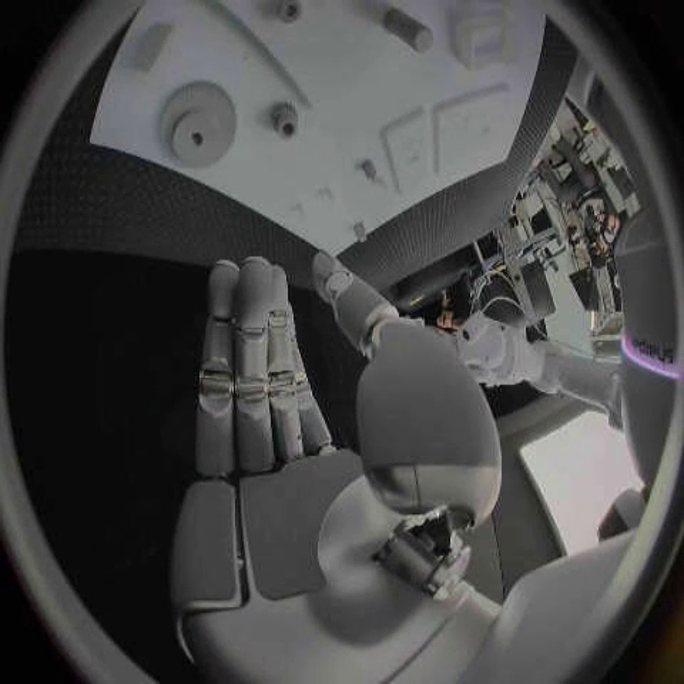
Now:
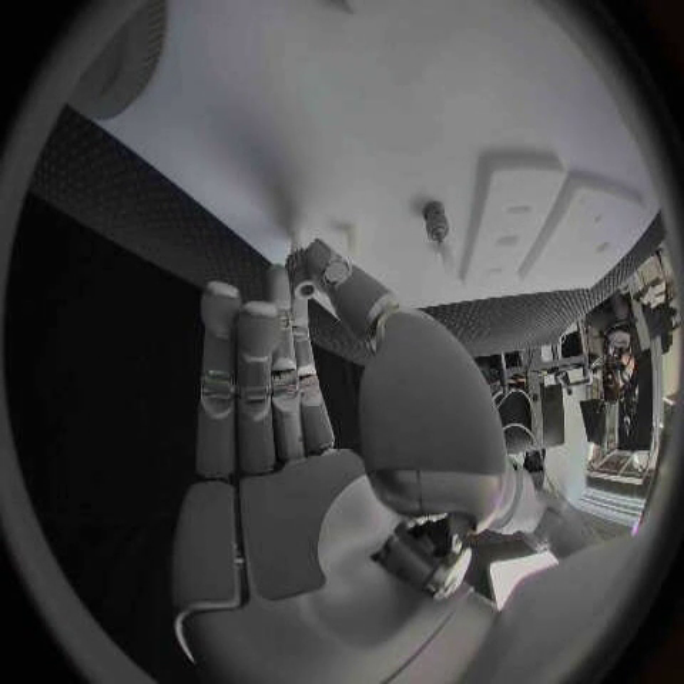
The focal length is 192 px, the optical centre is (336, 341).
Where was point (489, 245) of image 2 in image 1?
[404, 167]
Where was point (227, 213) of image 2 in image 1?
[259, 206]
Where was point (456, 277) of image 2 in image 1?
[395, 193]
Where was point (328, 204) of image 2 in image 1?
[314, 183]
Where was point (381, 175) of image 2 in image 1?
[336, 160]
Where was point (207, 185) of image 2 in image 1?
[249, 194]
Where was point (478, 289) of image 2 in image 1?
[414, 196]
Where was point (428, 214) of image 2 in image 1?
[365, 166]
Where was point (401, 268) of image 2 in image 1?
[360, 202]
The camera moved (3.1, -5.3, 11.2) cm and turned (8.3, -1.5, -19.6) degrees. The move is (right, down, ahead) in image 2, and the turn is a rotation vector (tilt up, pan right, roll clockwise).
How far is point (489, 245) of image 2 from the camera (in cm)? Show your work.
In image 1: (404, 167)
Lens distortion: too large to triangulate
Depth by eye ≈ 11.1 cm
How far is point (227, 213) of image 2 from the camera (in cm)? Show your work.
In image 1: (259, 206)
Lens distortion: too large to triangulate
Depth by eye ≈ 10.6 cm
